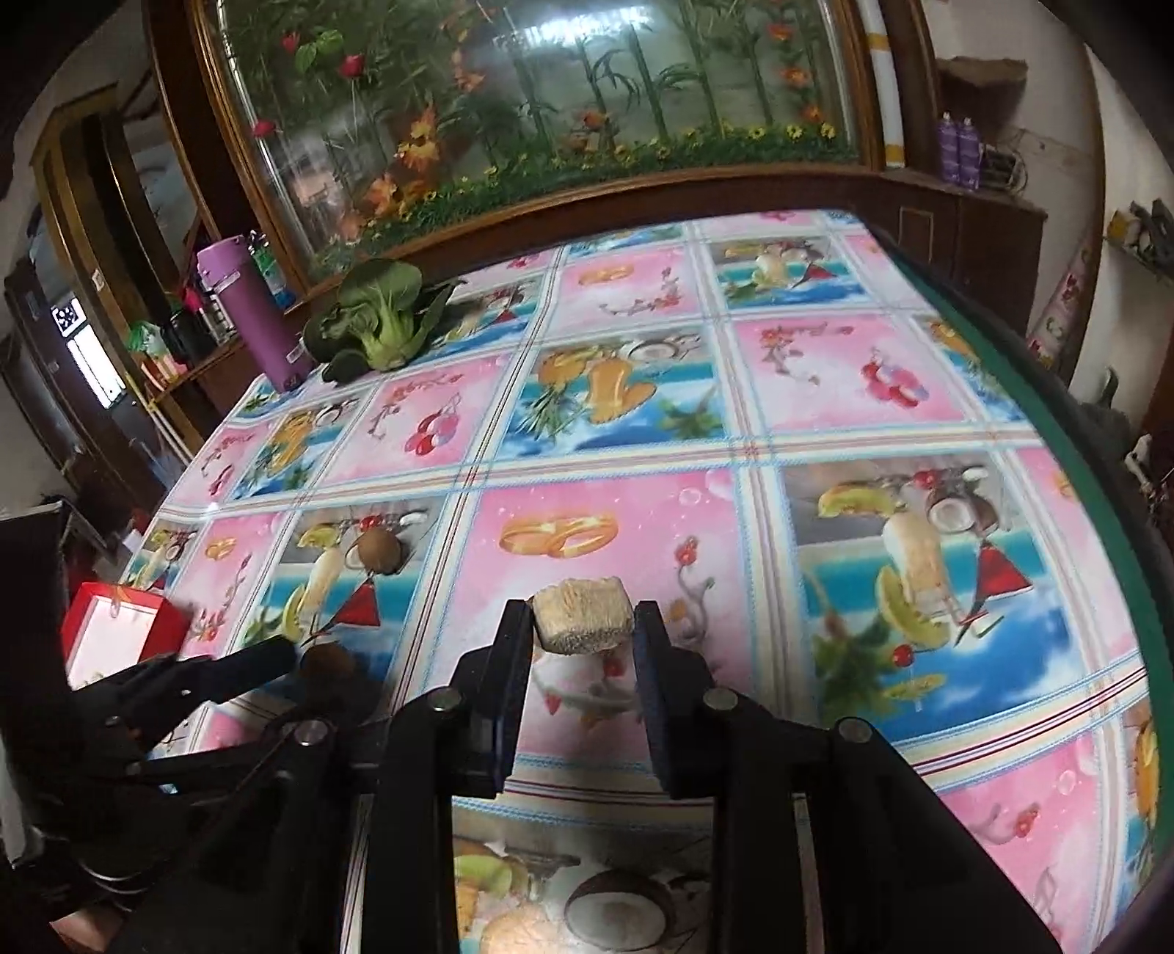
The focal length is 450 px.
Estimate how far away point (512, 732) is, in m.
0.078
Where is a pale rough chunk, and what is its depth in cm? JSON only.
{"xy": [580, 617], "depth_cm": 11.3}
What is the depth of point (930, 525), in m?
0.149
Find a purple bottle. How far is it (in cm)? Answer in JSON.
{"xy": [226, 266], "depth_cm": 34.4}
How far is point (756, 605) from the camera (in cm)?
15.2
